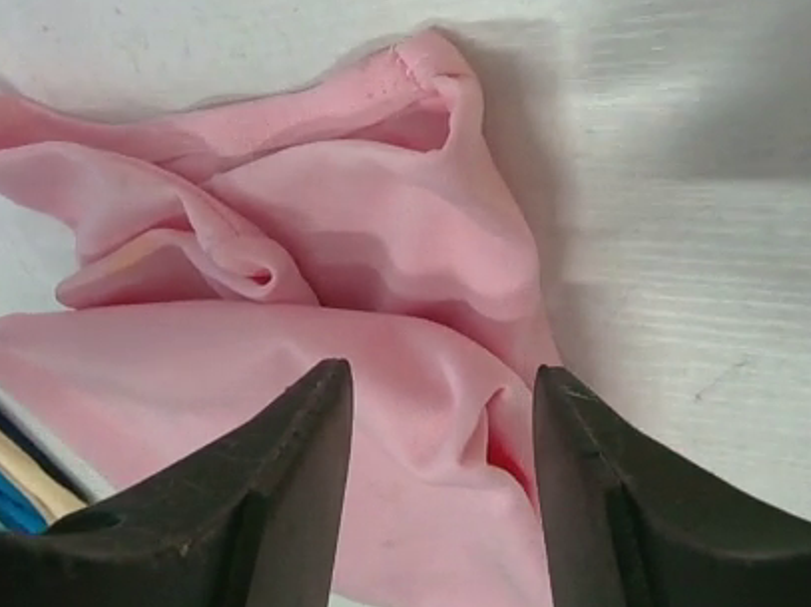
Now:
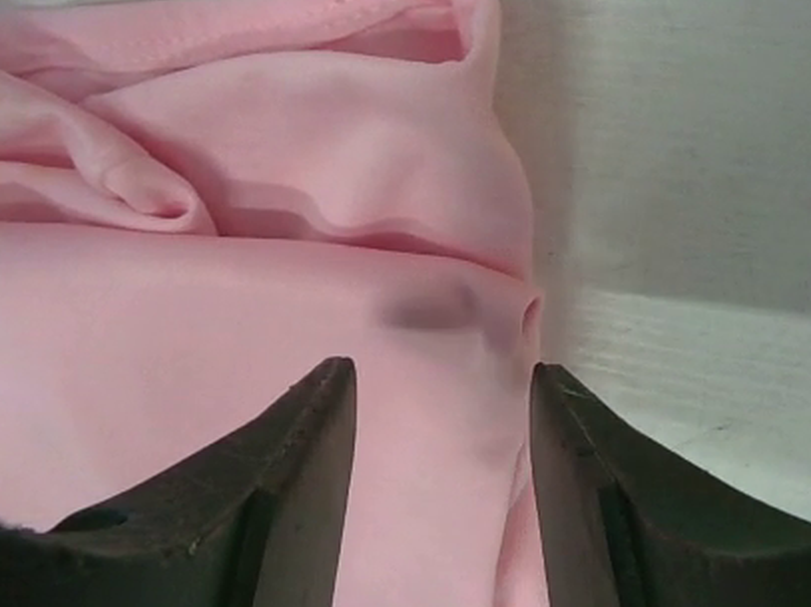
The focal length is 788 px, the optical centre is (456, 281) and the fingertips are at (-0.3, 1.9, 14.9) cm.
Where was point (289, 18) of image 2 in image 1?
[340, 109]
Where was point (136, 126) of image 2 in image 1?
[244, 199]
